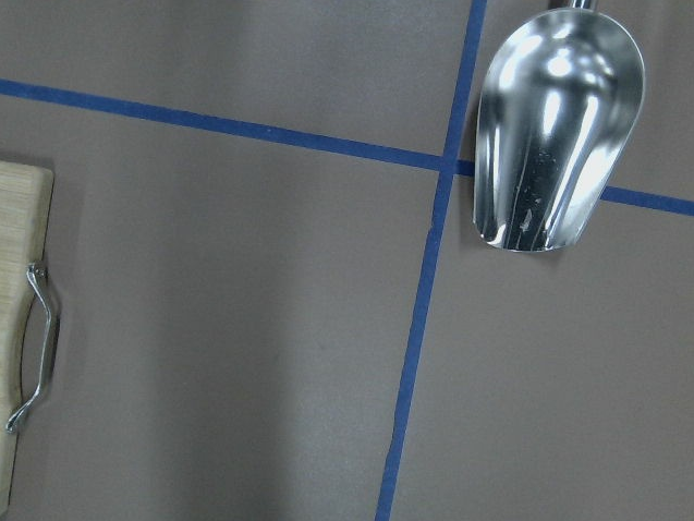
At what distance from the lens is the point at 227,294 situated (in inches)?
13.58

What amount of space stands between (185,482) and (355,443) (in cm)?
12.2

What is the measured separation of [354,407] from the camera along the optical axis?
0.350 meters

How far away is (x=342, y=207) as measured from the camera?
342 millimetres

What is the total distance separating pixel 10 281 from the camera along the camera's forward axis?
326 mm

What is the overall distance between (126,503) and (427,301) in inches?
9.97

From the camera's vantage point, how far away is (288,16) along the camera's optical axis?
0.333 meters

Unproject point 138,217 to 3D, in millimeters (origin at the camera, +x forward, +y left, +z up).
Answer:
(341, 141, 29)

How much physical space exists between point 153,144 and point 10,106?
0.322ft

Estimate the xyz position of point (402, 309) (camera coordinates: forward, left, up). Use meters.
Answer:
(0.346, -0.038, -0.033)

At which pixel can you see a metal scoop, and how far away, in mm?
(556, 131), 311 mm

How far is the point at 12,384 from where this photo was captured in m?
0.336

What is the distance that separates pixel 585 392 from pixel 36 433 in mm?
383

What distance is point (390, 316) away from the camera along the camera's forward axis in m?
0.346

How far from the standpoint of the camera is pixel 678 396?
1.151 ft
